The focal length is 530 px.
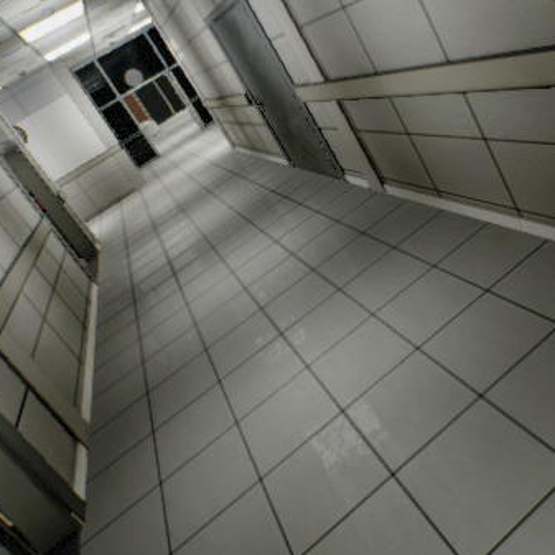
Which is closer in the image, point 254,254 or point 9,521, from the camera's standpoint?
point 9,521

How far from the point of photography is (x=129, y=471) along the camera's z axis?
11.2 ft

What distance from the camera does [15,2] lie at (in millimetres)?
5413

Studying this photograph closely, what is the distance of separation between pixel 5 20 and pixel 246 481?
588 centimetres

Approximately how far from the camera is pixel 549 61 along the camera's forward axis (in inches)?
77.9

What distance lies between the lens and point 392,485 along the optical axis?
2301 mm

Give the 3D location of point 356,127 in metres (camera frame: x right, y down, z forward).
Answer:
(0.67, -1.28, 4.27)

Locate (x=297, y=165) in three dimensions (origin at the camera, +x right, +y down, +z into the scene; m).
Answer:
(0.27, -1.49, 6.71)

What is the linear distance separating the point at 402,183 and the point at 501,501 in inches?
107

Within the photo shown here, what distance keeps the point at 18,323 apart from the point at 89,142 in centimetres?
870

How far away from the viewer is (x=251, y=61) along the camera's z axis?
5.56 m

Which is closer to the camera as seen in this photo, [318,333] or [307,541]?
[307,541]

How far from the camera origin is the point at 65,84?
11.2 meters

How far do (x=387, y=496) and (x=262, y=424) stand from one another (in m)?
0.95

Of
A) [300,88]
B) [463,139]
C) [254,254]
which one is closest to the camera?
[463,139]

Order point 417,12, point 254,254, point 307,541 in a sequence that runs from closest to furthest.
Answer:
point 307,541 < point 417,12 < point 254,254

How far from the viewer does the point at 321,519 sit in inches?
93.5

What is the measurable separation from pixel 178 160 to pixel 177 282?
313 inches

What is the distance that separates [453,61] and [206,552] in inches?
102

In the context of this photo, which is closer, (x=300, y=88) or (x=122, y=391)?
(x=122, y=391)

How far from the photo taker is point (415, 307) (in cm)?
311

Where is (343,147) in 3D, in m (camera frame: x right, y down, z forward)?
(0.63, -1.26, 4.85)

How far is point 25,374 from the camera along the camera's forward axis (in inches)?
144
